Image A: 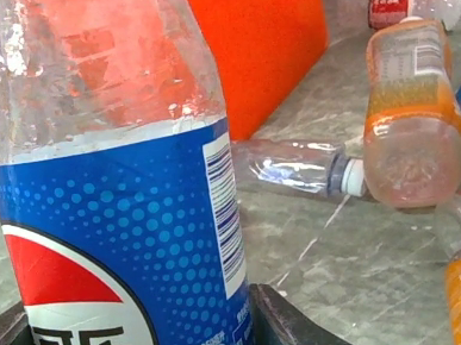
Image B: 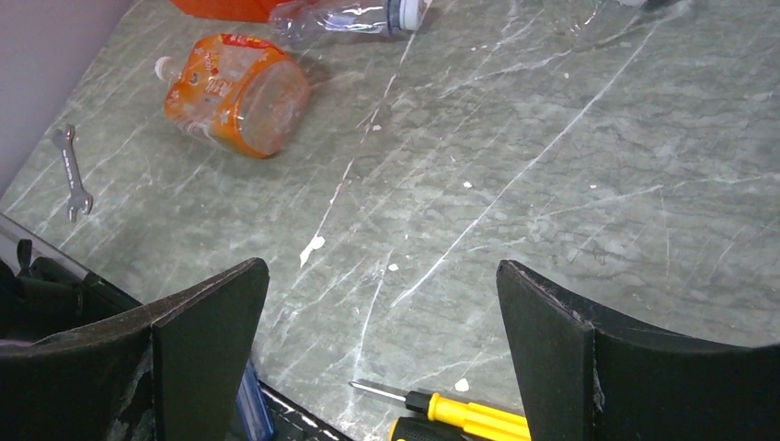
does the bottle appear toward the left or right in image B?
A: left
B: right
A
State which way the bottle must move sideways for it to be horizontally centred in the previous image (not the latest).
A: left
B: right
A
